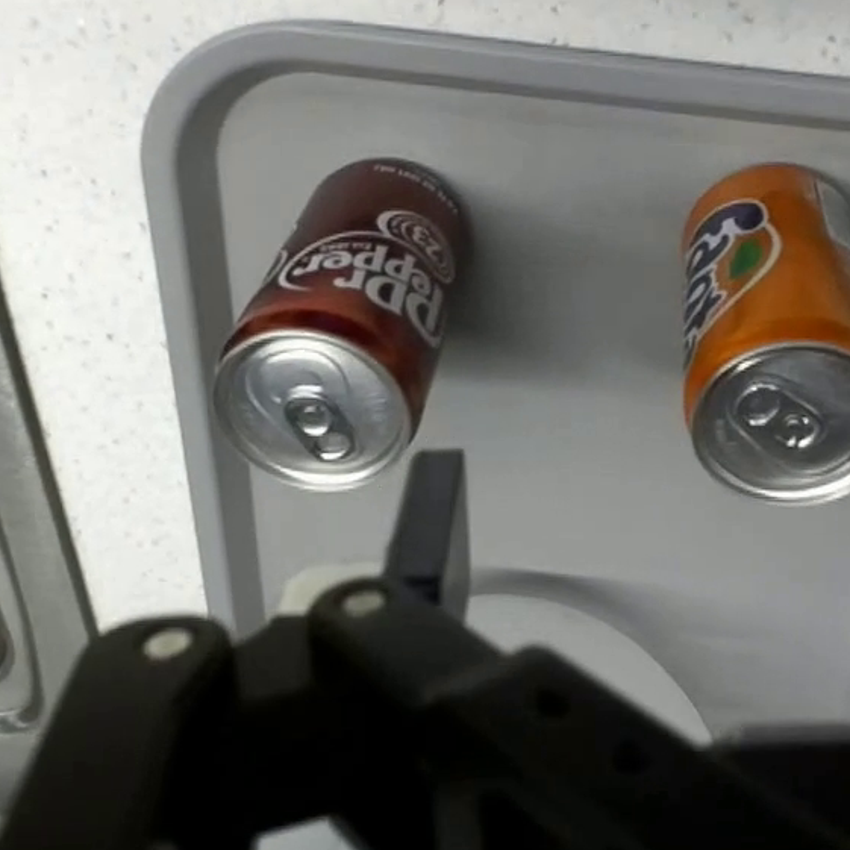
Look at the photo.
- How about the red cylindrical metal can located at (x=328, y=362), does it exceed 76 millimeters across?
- nope
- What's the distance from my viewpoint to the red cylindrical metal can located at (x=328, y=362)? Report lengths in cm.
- Roughly 28.3 centimeters.
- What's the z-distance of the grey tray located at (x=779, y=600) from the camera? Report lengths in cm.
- Approximately 46.8 centimeters.
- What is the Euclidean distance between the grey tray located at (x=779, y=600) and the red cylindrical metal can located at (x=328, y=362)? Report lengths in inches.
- About 10.2 inches apart.
